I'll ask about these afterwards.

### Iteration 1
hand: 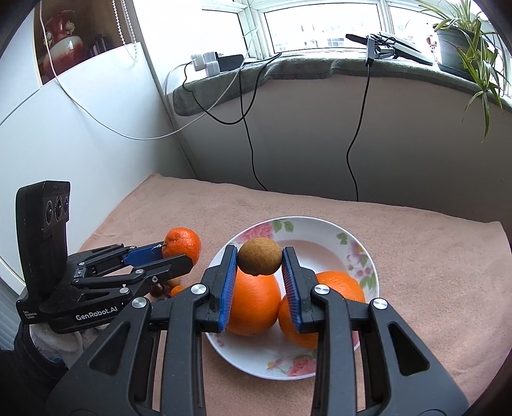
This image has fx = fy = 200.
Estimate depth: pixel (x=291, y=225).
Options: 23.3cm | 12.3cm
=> 23.3cm
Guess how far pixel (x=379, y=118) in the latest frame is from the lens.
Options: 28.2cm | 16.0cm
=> 28.2cm
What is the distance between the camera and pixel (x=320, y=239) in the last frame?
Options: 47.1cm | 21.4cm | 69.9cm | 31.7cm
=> 21.4cm

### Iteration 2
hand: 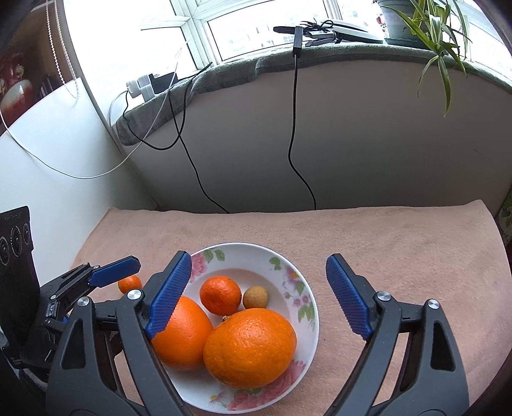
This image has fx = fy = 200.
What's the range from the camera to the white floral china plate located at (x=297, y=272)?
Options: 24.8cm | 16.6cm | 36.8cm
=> 16.6cm
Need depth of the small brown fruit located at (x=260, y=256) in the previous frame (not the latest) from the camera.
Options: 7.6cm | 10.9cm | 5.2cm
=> 10.9cm
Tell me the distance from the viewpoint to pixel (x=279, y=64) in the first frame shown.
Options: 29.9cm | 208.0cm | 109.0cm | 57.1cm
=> 29.9cm

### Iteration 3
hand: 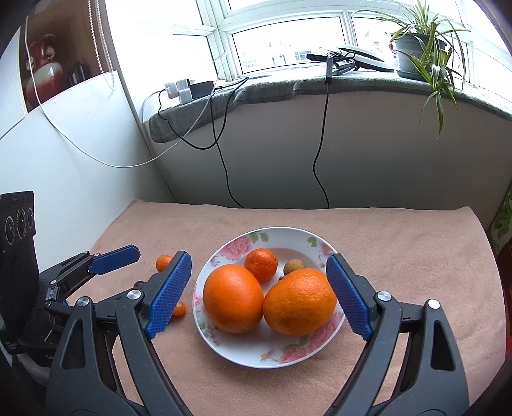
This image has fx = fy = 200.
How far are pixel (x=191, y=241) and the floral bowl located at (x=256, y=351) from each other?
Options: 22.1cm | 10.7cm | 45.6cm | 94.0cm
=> 22.1cm
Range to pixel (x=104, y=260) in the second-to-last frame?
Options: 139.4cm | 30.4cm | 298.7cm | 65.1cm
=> 30.4cm
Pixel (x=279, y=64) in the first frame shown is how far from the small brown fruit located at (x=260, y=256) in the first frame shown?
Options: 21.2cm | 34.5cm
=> 34.5cm

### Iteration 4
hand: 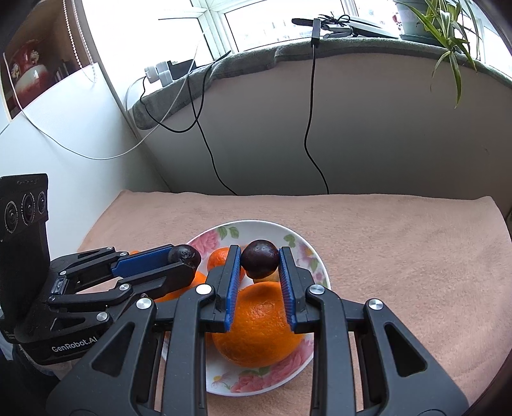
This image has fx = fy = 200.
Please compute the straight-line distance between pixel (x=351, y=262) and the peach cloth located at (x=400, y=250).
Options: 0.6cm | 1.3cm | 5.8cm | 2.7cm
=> 5.8cm
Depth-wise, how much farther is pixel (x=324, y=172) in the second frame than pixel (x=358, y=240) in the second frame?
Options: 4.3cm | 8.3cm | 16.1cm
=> 16.1cm
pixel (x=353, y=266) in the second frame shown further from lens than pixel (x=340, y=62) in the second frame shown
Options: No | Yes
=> No
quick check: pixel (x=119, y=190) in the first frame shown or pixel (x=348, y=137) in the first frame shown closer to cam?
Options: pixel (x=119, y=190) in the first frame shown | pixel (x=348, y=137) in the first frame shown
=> pixel (x=348, y=137) in the first frame shown
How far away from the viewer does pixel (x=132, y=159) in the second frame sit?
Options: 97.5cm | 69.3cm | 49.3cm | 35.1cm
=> 49.3cm
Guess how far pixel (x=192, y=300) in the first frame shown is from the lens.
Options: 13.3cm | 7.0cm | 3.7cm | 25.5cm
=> 7.0cm
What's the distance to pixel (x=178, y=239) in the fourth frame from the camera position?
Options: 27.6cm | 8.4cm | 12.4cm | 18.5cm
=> 27.6cm
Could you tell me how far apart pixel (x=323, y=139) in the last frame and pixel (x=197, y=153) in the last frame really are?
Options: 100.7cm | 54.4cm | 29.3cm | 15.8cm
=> 29.3cm
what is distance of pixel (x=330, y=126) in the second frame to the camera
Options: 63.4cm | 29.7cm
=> 29.7cm
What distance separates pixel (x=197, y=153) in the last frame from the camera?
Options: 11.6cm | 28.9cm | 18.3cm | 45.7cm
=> 45.7cm
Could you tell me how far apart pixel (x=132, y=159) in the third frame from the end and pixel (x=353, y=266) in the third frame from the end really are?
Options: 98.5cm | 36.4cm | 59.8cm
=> 59.8cm
